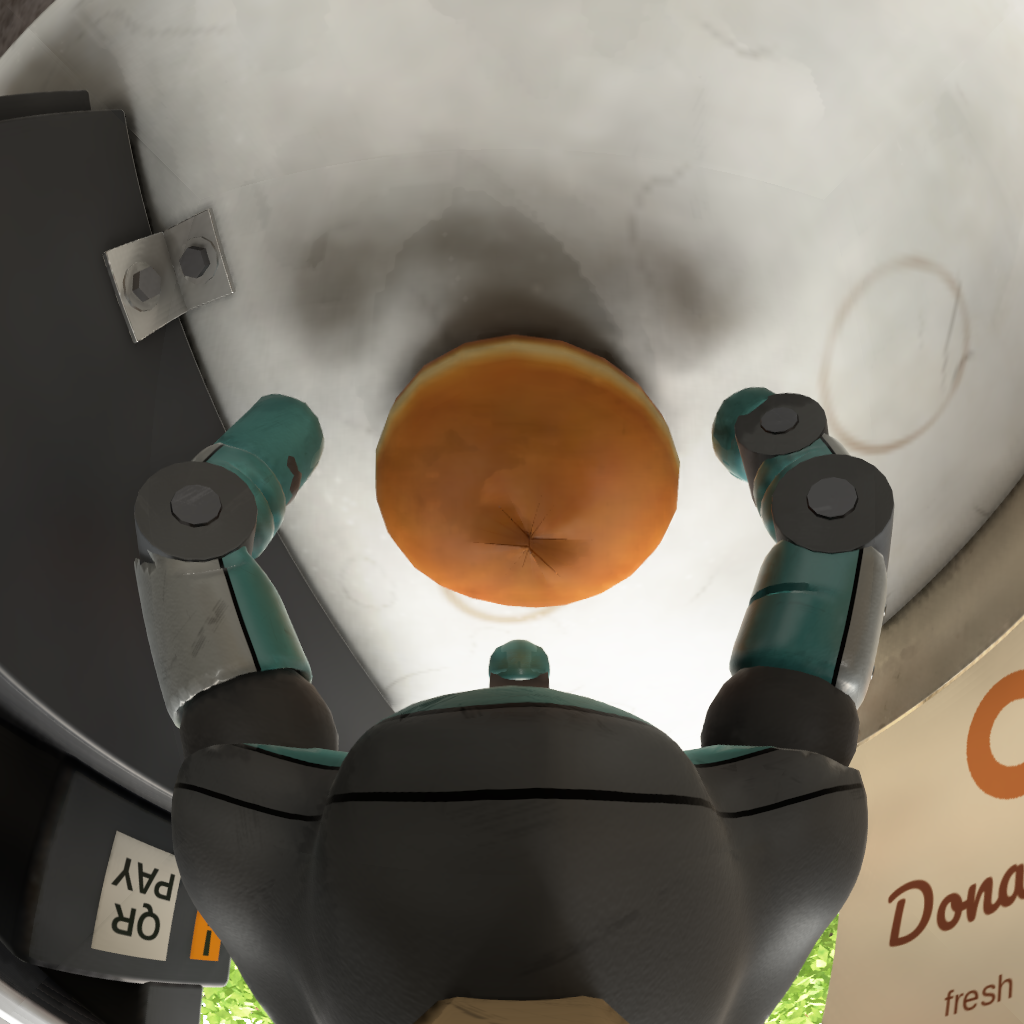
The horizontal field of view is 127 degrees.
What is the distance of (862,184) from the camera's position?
83 millimetres

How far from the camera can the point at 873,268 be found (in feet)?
0.325

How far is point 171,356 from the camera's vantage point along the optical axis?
10.7 cm

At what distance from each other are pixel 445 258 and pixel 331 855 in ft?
0.406

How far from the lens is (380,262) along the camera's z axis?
10.8 centimetres

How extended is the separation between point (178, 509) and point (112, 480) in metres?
0.051

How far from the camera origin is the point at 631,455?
0.354ft

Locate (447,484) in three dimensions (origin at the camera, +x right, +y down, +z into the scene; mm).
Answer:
(-15, -7, 110)

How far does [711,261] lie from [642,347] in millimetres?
33

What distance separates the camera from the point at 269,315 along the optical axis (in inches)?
4.56

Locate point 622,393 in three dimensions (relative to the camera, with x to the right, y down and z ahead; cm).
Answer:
(2.7, -2.9, 10.7)

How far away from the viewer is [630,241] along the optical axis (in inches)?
4.10

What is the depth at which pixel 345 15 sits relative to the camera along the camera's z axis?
0.199 ft

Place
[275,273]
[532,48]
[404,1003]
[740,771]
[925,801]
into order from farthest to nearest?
[925,801] > [275,273] > [532,48] > [740,771] > [404,1003]

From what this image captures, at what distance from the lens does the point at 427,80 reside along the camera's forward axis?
0.076 meters

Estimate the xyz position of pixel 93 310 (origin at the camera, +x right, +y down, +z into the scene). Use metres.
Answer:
(-0.105, -0.050, 0.074)

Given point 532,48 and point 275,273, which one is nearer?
point 532,48

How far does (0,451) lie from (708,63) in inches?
7.22

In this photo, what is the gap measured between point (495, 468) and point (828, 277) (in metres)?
0.116

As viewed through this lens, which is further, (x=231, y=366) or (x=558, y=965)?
(x=231, y=366)

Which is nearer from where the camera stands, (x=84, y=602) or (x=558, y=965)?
(x=558, y=965)

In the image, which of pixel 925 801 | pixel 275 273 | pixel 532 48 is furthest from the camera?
pixel 925 801

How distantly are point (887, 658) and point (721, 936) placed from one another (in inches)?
11.54
